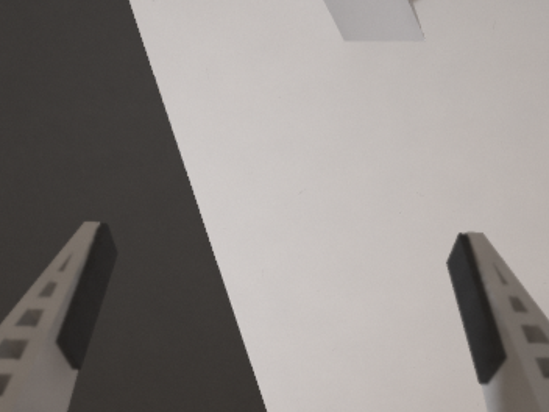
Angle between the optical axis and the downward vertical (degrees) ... 35
